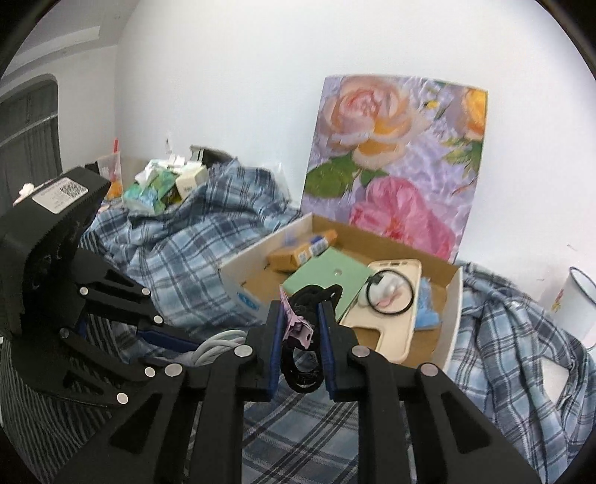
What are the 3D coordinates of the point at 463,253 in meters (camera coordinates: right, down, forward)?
(0.298, 0.009, 0.330)

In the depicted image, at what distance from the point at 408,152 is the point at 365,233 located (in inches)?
5.56

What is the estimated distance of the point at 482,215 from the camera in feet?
0.938

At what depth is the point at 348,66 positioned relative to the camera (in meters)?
0.318

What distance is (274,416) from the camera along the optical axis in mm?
141

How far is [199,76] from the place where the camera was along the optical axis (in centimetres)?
57.1

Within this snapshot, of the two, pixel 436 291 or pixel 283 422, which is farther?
pixel 436 291

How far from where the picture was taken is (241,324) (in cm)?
22.1

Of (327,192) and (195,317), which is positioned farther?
(327,192)

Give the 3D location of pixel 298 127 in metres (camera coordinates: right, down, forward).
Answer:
(0.002, -0.260, 0.445)

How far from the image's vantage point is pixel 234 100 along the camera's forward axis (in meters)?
0.525

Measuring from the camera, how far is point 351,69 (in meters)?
0.318

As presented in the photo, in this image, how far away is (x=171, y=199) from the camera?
1.495 feet

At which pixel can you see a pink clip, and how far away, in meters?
(296, 326), 0.111 meters

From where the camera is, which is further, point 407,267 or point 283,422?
point 407,267

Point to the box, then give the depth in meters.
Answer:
(453, 298), 0.212 meters

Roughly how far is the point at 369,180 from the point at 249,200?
235 mm

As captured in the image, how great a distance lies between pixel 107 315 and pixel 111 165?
61.5 cm

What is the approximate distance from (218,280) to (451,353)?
26.0 cm
